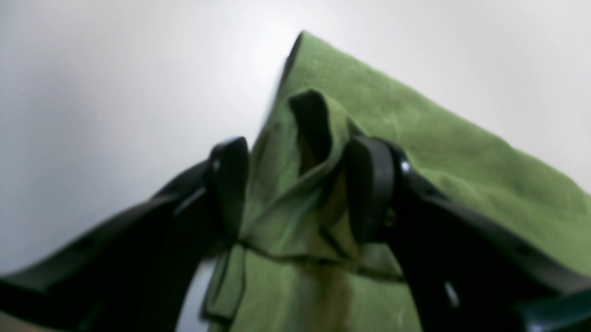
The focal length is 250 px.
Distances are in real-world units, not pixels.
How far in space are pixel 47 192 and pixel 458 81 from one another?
0.24 metres

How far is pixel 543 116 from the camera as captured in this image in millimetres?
206

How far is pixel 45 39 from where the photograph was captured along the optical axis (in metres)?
0.11

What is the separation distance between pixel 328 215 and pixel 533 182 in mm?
148

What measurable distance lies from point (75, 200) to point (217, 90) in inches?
3.15

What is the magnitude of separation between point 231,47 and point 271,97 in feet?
0.11

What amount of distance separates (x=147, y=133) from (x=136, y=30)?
1.96 inches

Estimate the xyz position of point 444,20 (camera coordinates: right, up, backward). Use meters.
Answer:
(0.104, 0.108, -0.180)

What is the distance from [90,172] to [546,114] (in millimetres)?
319

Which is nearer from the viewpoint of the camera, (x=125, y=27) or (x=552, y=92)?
(x=125, y=27)

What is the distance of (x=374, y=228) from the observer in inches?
3.45

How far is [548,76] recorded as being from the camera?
0.21m

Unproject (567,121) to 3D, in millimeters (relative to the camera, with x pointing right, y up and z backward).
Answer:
(235, 42, -216)

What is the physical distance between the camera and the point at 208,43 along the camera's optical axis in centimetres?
13.0

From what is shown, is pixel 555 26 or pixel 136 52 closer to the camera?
pixel 136 52

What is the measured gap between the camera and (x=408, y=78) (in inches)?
6.66

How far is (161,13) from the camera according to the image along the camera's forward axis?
123 mm

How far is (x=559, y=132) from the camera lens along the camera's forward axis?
212 millimetres

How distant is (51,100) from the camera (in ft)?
0.35

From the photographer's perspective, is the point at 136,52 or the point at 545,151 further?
the point at 545,151

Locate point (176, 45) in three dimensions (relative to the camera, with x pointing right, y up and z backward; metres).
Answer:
(-0.062, 0.061, -0.124)
